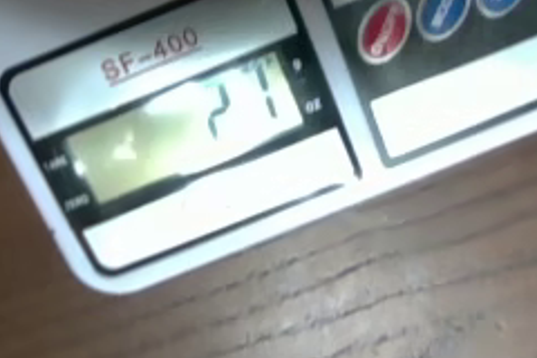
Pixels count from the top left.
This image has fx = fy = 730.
What would you say the width of the display is? A rough figure will do.
20 mm
How long does the display measure from end to end?
A. 85 mm B. 52 mm
B
